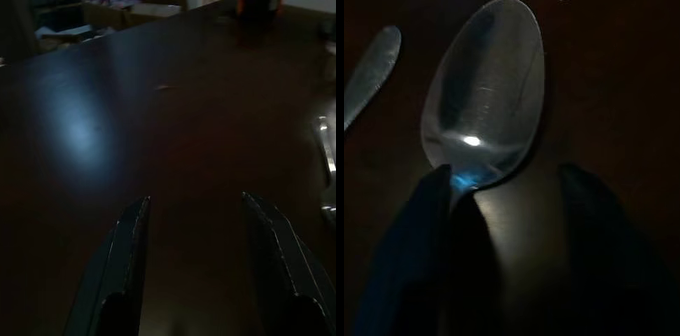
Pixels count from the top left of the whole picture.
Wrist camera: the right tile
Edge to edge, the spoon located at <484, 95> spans four centimetres.
